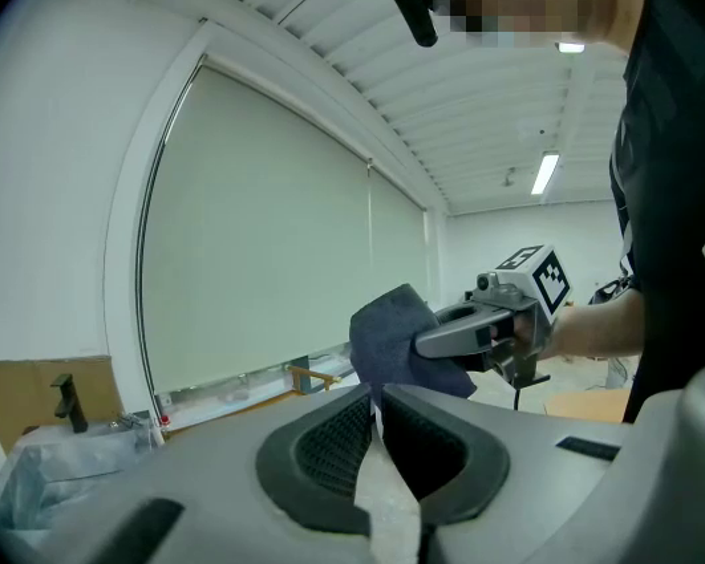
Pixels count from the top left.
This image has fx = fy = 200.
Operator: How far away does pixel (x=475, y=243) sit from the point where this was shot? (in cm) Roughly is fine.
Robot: The depth is 363 centimetres.
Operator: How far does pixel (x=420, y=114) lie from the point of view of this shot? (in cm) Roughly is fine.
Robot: Estimated at 162 centimetres.
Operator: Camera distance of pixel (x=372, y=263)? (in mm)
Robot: That's 1997 millimetres.
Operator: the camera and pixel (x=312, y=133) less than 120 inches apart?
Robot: yep
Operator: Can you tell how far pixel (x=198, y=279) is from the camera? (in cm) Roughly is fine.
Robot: Looks like 89 centimetres.
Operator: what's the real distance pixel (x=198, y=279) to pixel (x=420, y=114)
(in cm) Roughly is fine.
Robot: That's roughly 231 centimetres.
